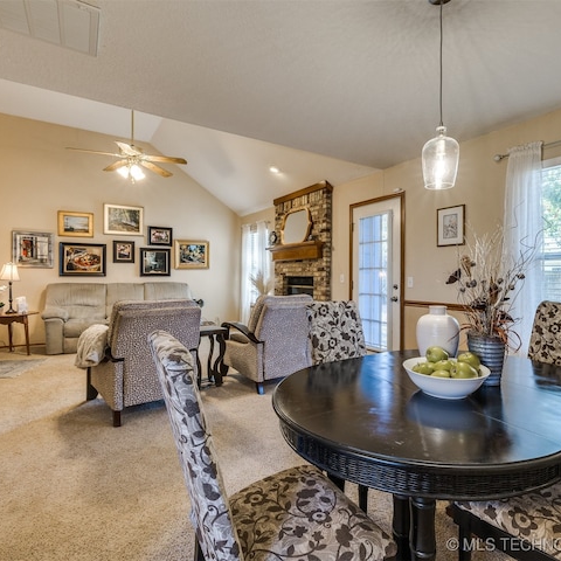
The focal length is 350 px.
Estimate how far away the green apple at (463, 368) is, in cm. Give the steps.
Edge pixels: (451, 369), (479, 374)
Real span ≈ 9.5 cm
Span in pixels = sqrt((479 - 451)^2 + (374 - 369)^2) = 28 px
Depth = focal length * real span / span in pixels = 350 * 9.5 / 28 = 118.8 cm
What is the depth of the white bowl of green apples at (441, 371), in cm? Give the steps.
Edge pixels: (402, 364), (488, 376)
Real span ≈ 30.0 cm
Span in pixels = sqrt((488 - 402)^2 + (376 - 364)^2) = 87 px
Depth = focal length * real span / span in pixels = 350 * 30.0 / 87 = 120.7 cm
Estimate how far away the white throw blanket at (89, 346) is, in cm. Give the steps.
Edge pixels: (94, 323), (88, 367)
Real span ≈ 34.9 cm
Span in pixels = sqrt((94 - 88)^2 + (367 - 323)^2) = 44 px
Depth = focal length * real span / span in pixels = 350 * 34.9 / 44 = 277.6 cm
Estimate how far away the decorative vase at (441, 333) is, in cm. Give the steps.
Edge pixels: (444, 305), (444, 350)
Real span ≈ 18.7 cm
Span in pixels = 350 - 305 = 45 px
Depth = focal length * real span / span in pixels = 350 * 18.7 / 45 = 145.4 cm
